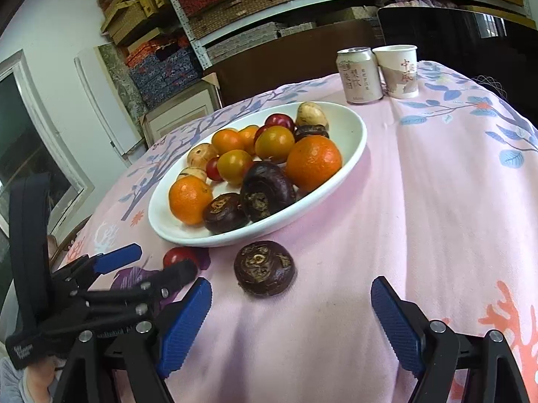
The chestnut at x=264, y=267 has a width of 3.8 cm.
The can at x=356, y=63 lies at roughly 27.5 cm from the camera.
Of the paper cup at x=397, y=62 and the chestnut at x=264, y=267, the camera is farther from the paper cup.
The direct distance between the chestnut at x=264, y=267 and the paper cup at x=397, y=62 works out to 33.2 cm.
